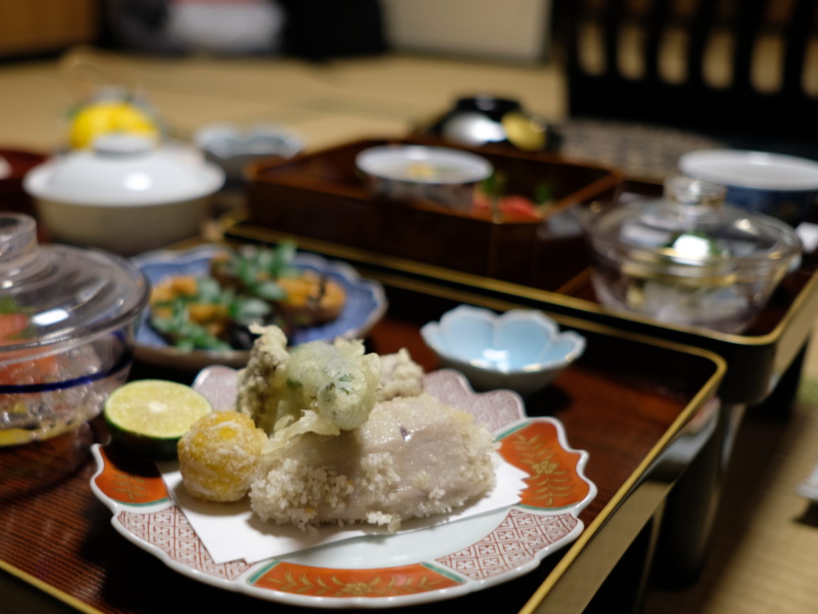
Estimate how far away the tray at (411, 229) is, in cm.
79.6
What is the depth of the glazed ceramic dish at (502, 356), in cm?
57.2
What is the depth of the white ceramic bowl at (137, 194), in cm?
78.8
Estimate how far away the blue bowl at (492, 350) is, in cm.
57.2
